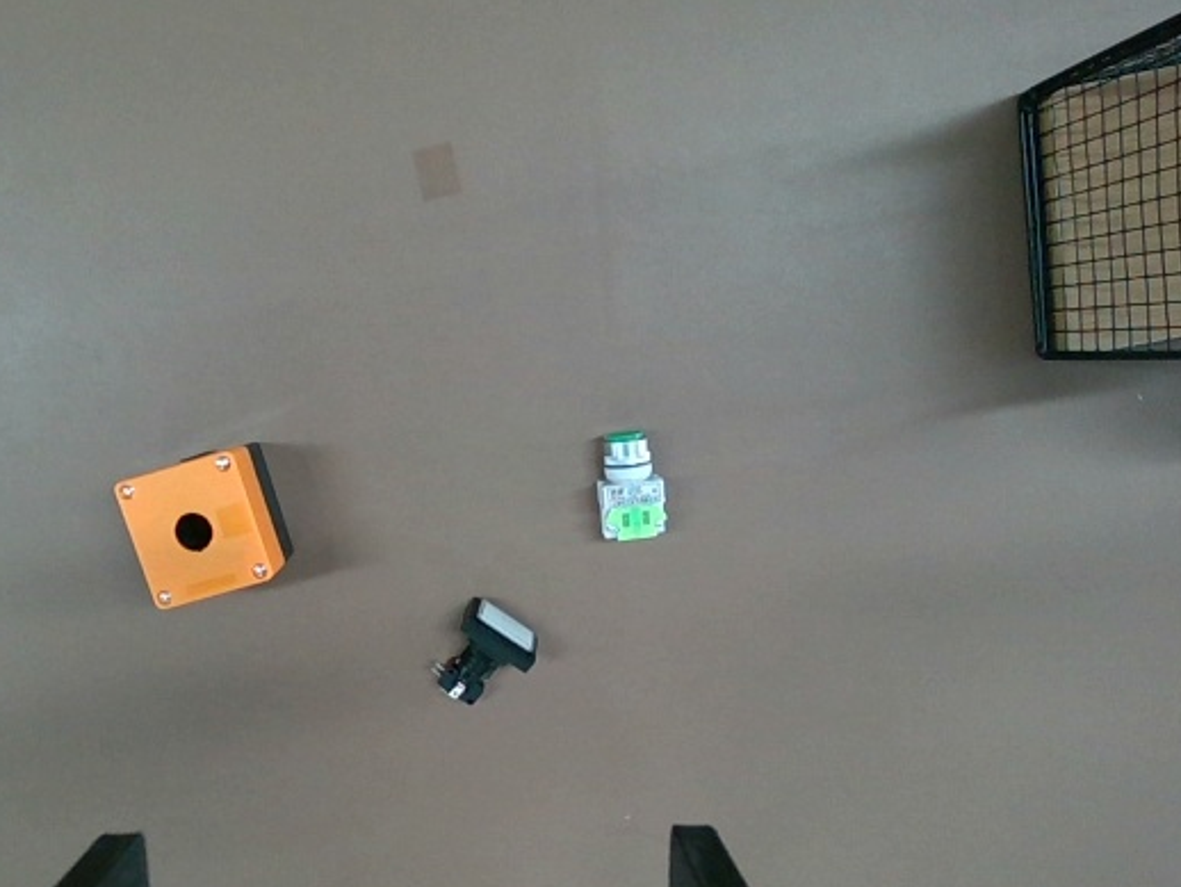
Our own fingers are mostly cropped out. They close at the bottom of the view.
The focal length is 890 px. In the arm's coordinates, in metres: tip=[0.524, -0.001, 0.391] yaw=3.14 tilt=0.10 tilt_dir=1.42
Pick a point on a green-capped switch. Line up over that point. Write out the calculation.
Green-capped switch: at (628, 486)
Spot straight below the gripper: (463, 496)
Offset right in the image ≈ 0.099 m
Offset up in the image ≈ 0.008 m
Image right, in the arm's axes = (cos(yaw), sin(yaw)) = (cos(3.14), sin(3.14)) = (-1.000, 0.002)
Image up, in the arm's axes = (-sin(yaw), cos(yaw)) = (-0.002, -1.000)
Move = offset right · image right + offset up · image up = 0.099 · (-1.000, 0.002) + 0.008 · (-0.002, -1.000) = (-0.099, -0.008) m
Goal = tip + move = (0.524, -0.001) + (-0.099, -0.008) = (0.425, -0.009) m
Length of the move = √((-0.099)² + (-0.008)²) = 0.099 m
Lined up before the move (within 0.02 m)? 0.099 ≥ 0.02, so no
